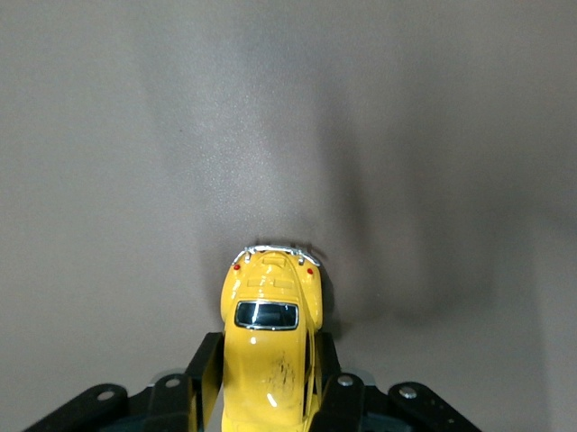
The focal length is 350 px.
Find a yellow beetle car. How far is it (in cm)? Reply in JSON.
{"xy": [271, 301], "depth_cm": 14.2}
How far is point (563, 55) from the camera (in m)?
0.13
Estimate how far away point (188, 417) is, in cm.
9.3
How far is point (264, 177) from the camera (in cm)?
15.5
